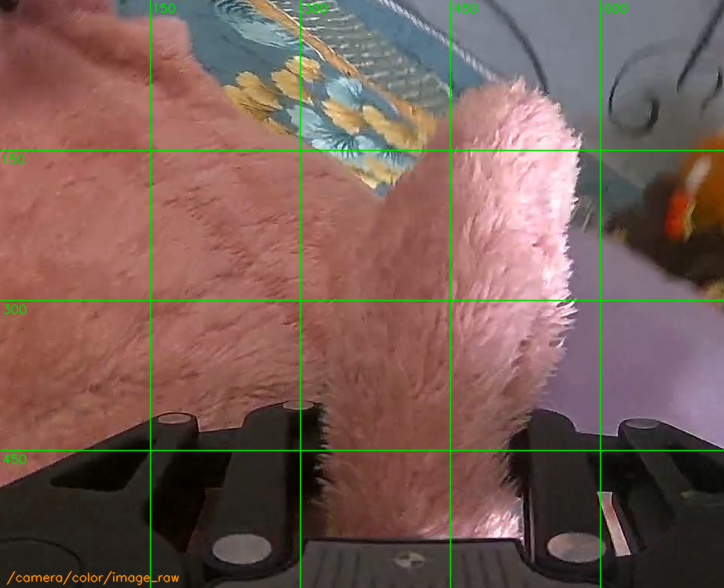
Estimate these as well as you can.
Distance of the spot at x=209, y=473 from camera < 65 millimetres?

no

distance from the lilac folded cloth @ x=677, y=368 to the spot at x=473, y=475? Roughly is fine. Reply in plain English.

Roughly 207 millimetres.

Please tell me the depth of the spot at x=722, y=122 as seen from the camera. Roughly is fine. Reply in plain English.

Its depth is about 500 millimetres.

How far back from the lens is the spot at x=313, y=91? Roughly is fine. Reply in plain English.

The camera is 405 millimetres from the spot at x=313, y=91.

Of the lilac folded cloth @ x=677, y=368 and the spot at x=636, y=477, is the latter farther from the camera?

no

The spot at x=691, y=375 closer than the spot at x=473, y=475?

no

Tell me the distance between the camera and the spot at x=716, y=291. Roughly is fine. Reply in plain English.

391 millimetres or so.

